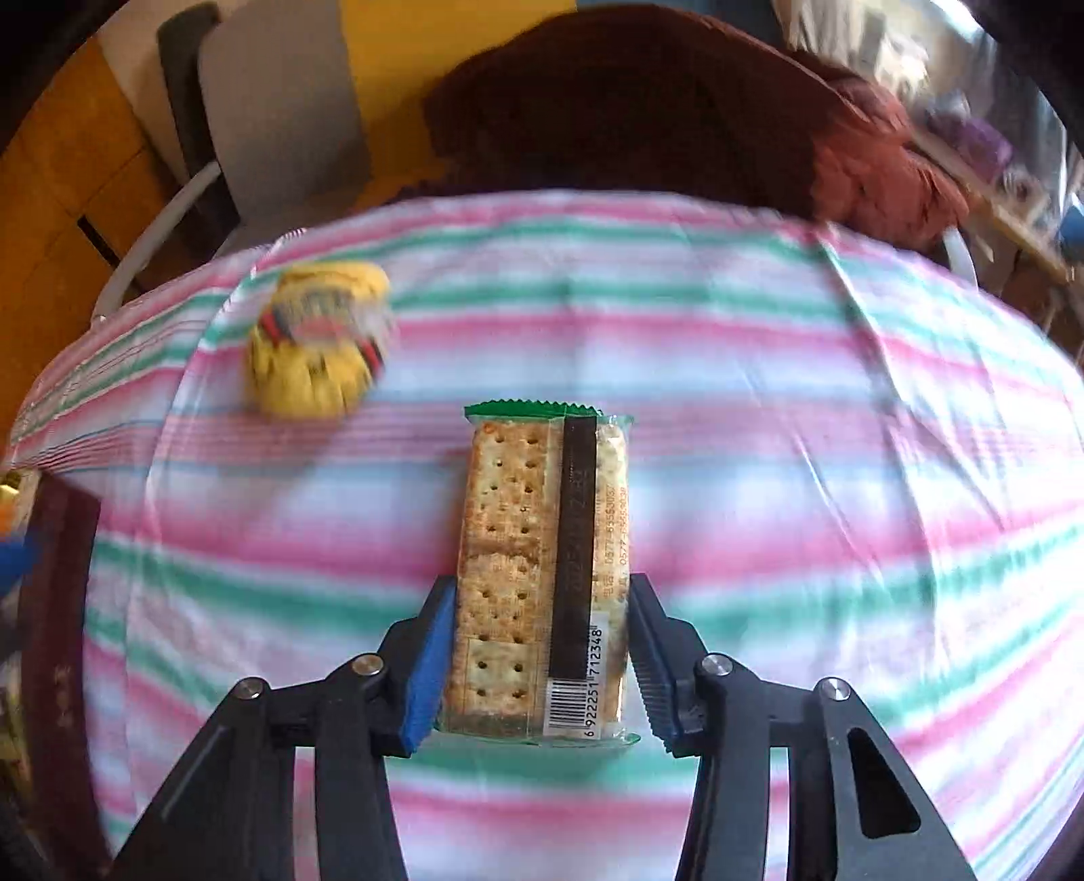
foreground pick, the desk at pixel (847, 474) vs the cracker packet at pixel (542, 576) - The cracker packet
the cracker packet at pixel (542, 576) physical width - 1.9 inches
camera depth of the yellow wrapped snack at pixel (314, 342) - 4.6 inches
